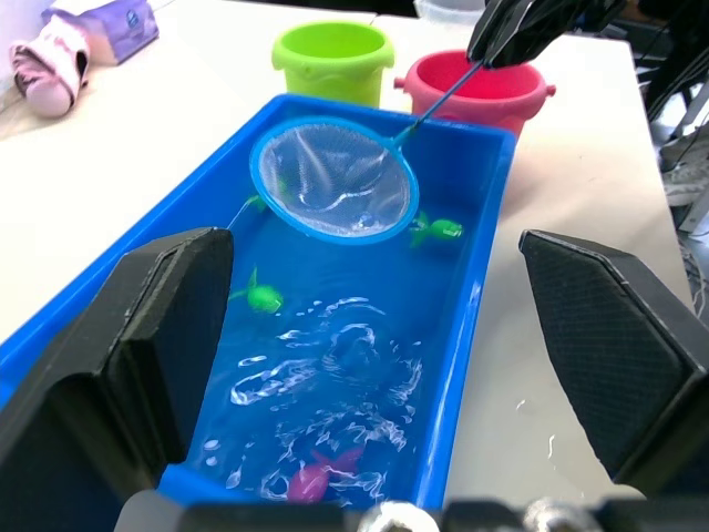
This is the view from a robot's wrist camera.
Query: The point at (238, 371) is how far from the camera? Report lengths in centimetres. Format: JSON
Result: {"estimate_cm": 24.5}
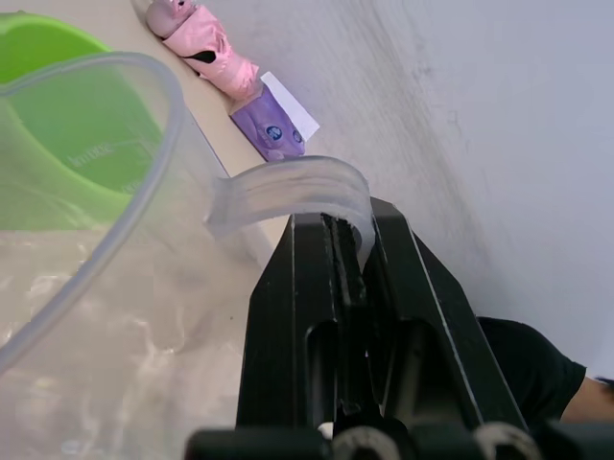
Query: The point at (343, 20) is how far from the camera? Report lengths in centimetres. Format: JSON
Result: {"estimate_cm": 65.3}
